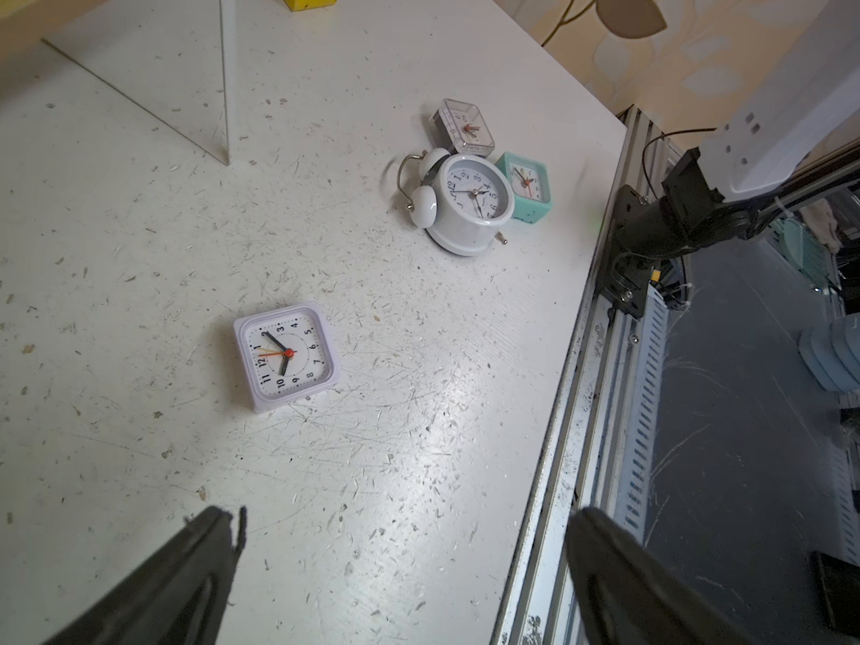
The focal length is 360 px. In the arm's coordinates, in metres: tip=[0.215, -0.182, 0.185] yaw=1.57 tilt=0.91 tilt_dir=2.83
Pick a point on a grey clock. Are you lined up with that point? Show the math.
Grey clock: at (463, 126)
Spot straight below the gripper: (310, 496)
Offset right in the image ≈ 0.124 m
Offset up in the image ≈ 0.334 m
Image right, in the arm's axes = (cos(yaw), sin(yaw)) = (cos(1.57), sin(1.57)) = (0.001, 1.000)
Image up, in the arm's axes = (-sin(yaw), cos(yaw)) = (-1.000, 0.001)
Move = offset right * image right + offset up * image up = 0.124 * (0.001, 1.000) + 0.334 * (-1.000, 0.001) = (-0.334, 0.124) m
Target = tip + move = (0.215, -0.182) + (-0.334, 0.124) = (-0.119, -0.058) m
Length of the move = sqrt((-0.334)^2 + 0.124^2) = 0.356 m
Lined up (within 0.02 m)? 0.356 >= 0.02, so no
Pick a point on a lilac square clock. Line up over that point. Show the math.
Lilac square clock: at (285, 357)
Spot straight below the gripper: (310, 496)
Offset right in the image ≈ -0.028 m
Offset up in the image ≈ 0.083 m
Image right, in the arm's axes = (cos(yaw), sin(yaw)) = (cos(1.57), sin(1.57)) = (0.001, 1.000)
Image up, in the arm's axes = (-sin(yaw), cos(yaw)) = (-1.000, 0.001)
Move = offset right * image right + offset up * image up = -0.028 * (0.001, 1.000) + 0.083 * (-1.000, 0.001) = (-0.083, -0.028) m
Target = tip + move = (0.215, -0.182) + (-0.083, -0.028) = (0.132, -0.210) m
Length of the move = sqrt((-0.083)^2 + (-0.028)^2) = 0.088 m
Lined up before the move (within 0.02 m)? 0.088 >= 0.02, so no
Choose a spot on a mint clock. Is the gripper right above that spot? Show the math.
Mint clock: at (528, 187)
Spot straight below the gripper: (310, 496)
Offset right in the image ≈ 0.207 m
Offset up in the image ≈ 0.290 m
Image right, in the arm's axes = (cos(yaw), sin(yaw)) = (cos(1.57), sin(1.57)) = (0.001, 1.000)
Image up, in the arm's axes = (-sin(yaw), cos(yaw)) = (-1.000, 0.001)
Move = offset right * image right + offset up * image up = 0.207 * (0.001, 1.000) + 0.290 * (-1.000, 0.001) = (-0.290, 0.207) m
Target = tip + move = (0.215, -0.182) + (-0.290, 0.207) = (-0.075, 0.025) m
Length of the move = sqrt((-0.290)^2 + 0.207^2) = 0.356 m
Lined up (within 0.02 m)? 0.356 >= 0.02, so no
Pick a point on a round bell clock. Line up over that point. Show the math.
Round bell clock: at (472, 204)
Spot straight below the gripper: (310, 496)
Offset right in the image ≈ 0.126 m
Offset up in the image ≈ 0.239 m
Image right, in the arm's axes = (cos(yaw), sin(yaw)) = (cos(1.57), sin(1.57)) = (0.001, 1.000)
Image up, in the arm's axes = (-sin(yaw), cos(yaw)) = (-1.000, 0.001)
Move = offset right * image right + offset up * image up = 0.126 * (0.001, 1.000) + 0.239 * (-1.000, 0.001) = (-0.239, 0.126) m
Target = tip + move = (0.215, -0.182) + (-0.239, 0.126) = (-0.024, -0.056) m
Length of the move = sqrt((-0.239)^2 + 0.126^2) = 0.270 m
Lined up before the move (within 0.02 m)? 0.270 >= 0.02, so no
